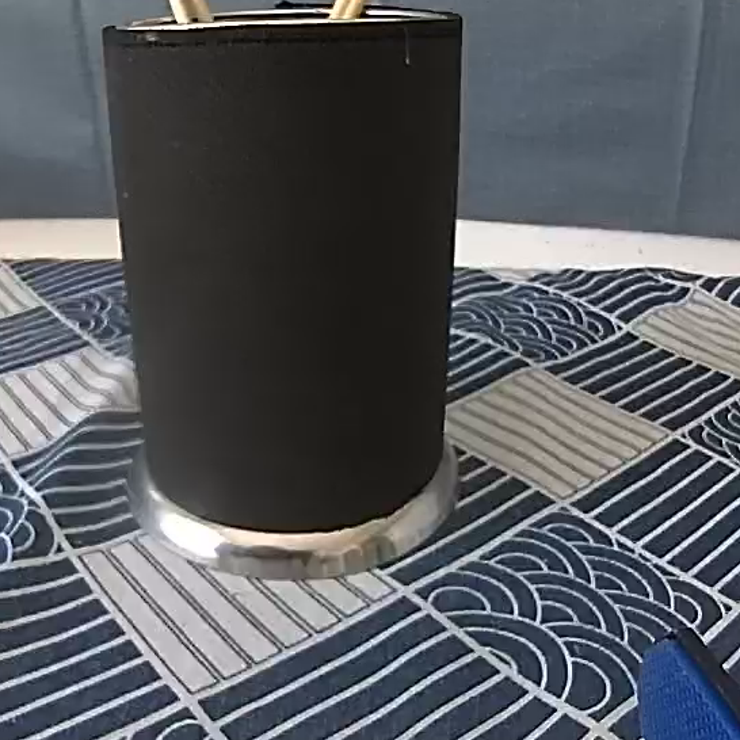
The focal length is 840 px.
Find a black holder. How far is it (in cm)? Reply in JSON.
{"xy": [283, 149], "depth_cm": 19.8}
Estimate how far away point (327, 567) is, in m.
0.252
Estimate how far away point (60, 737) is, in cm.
19.7
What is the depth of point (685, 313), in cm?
41.6
